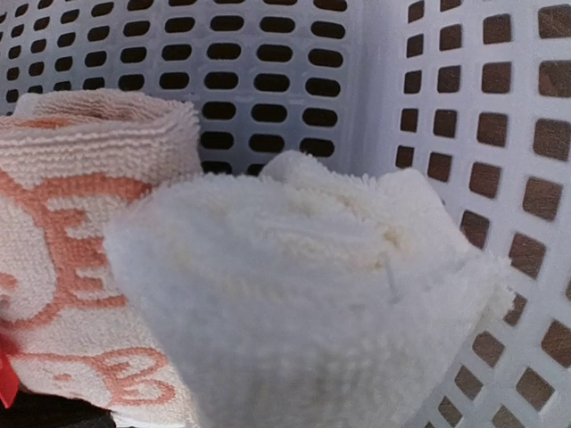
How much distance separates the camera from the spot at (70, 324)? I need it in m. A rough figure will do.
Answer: 0.06 m.
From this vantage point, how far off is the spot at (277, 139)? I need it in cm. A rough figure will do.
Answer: 10 cm.
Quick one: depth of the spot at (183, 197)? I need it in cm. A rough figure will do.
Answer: 5 cm.
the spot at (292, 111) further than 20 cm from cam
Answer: No.
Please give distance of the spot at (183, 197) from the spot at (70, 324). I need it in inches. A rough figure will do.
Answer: 2 in.
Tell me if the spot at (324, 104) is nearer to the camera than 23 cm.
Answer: Yes.
